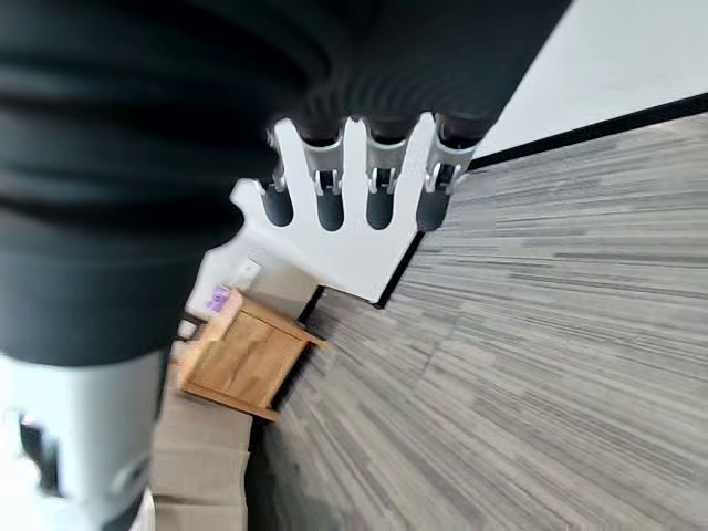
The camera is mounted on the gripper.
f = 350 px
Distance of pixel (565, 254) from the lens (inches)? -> Roughly 30.1 inches.
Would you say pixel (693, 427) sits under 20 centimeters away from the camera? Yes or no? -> No.
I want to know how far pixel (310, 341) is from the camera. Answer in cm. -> Roughly 150.7 centimeters.
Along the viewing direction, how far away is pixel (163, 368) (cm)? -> Roughly 7.6 centimeters.
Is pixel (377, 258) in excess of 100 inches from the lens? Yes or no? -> No.
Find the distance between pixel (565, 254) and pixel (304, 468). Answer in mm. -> Roughly 943 millimeters.
